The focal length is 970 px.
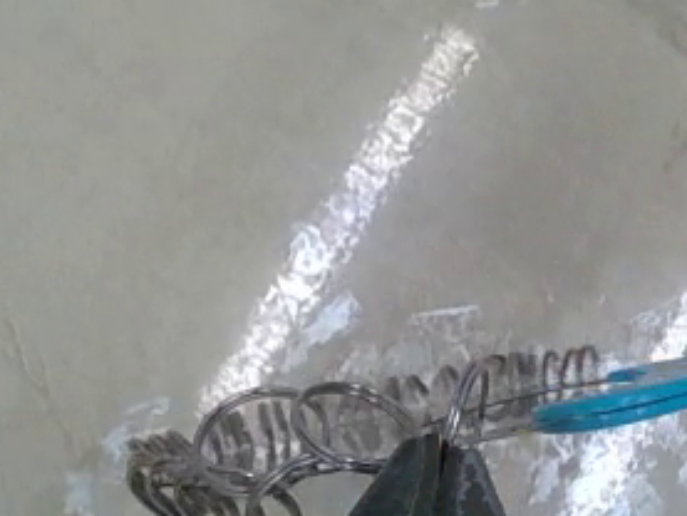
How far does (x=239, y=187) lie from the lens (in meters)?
0.337

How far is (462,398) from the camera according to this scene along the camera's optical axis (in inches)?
12.86

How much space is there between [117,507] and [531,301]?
0.152 meters

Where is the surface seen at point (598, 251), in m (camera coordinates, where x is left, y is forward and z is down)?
(-0.092, 0.339, -0.002)

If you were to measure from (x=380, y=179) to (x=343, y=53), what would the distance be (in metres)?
0.047

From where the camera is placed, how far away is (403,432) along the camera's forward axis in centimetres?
32.5

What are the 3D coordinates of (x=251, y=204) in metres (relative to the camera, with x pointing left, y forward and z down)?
(0.030, 0.336, -0.018)

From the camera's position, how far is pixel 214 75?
34.3 centimetres

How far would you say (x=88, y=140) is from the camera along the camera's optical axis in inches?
13.26

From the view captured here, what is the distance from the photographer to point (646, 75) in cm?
35.3

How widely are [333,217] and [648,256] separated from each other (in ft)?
0.373

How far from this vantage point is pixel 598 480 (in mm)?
324

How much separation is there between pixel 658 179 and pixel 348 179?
0.372ft

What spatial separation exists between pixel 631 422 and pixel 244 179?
0.158 metres

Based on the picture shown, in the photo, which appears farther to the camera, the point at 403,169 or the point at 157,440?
the point at 403,169

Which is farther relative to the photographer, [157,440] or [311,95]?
[311,95]

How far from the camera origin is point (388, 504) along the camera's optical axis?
0.372 ft

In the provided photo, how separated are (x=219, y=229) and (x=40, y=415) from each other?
81mm

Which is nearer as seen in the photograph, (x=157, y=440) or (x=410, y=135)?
(x=157, y=440)

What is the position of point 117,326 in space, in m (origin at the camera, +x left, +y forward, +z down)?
(0.071, 0.326, 0.022)

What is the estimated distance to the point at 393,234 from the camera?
1.104ft
